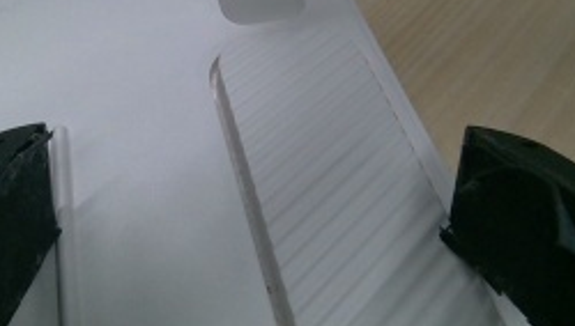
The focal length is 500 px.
What depth does the camera see the spot at column 550, row 265 at in mm? Answer: 80 mm
What depth does the camera see the spot at column 479, row 221 at in mm? Answer: 94 mm
What depth does the camera see the spot at column 571, row 19 at in mm? Answer: 178 mm
What depth does the camera see the spot at column 63, row 115 at in mm? Answer: 123 mm
What depth does the camera see the spot at column 484, row 210 at in mm? Answer: 93 mm
What depth does the camera see the spot at column 219, row 72 at in mm? Answer: 136 mm
